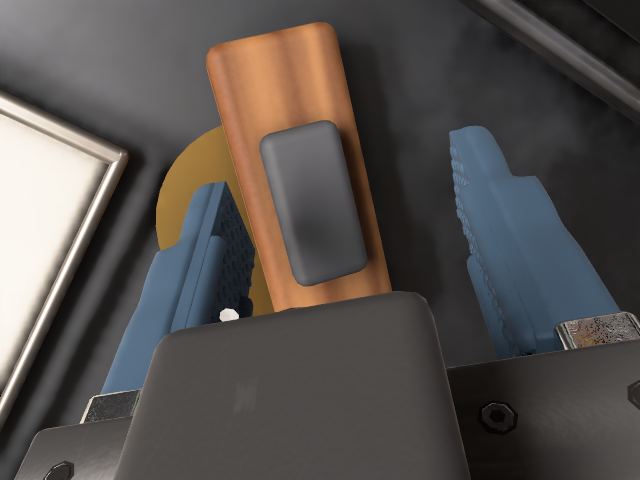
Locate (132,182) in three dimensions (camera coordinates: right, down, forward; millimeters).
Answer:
(-77, -24, 217)

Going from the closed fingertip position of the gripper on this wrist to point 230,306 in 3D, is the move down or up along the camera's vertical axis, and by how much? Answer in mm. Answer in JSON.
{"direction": "down", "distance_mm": 31}

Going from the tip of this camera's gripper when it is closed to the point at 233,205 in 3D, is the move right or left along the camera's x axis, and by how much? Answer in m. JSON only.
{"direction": "left", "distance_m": 0.033}

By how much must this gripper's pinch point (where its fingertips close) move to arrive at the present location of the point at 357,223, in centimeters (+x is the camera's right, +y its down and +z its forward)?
(0.7, 0.7, 4.3)

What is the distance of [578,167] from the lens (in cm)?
25.9

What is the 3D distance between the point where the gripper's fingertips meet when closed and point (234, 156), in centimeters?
5.9

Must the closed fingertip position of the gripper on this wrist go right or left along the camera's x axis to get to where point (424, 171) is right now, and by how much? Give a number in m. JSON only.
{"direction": "right", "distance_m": 0.041}

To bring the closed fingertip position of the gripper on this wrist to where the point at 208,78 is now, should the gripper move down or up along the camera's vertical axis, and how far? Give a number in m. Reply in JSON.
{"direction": "up", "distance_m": 0.053}

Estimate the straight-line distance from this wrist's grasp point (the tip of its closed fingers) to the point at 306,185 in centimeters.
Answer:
3.7

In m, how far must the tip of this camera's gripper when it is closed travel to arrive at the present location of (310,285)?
0.055

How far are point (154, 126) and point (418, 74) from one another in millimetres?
116

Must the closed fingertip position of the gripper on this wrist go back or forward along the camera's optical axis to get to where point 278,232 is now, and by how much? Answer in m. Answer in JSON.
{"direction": "forward", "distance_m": 0.045}

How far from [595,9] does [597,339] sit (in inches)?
7.49

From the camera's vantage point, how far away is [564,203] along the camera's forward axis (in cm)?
26.1

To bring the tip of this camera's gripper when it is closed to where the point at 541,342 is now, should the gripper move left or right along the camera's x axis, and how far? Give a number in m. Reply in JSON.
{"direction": "right", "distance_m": 0.029}

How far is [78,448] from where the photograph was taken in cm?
7.8

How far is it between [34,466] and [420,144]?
20.0cm

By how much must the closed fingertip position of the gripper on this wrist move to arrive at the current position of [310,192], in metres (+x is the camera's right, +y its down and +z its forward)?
(-0.011, -0.004, 0.035)

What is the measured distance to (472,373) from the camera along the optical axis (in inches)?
2.80

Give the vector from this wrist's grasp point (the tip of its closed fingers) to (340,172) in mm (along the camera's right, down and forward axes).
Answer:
(0, -12, 36)
